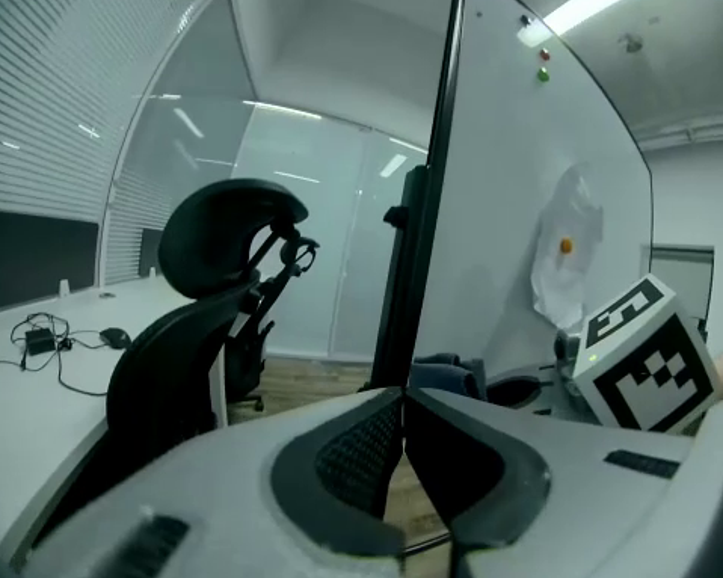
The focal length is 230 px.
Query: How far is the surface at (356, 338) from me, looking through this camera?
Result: 219 centimetres
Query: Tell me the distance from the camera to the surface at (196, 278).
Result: 24 centimetres
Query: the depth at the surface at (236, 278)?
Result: 33 centimetres
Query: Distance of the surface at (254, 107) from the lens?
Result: 179 centimetres
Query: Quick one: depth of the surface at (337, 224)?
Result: 204 centimetres
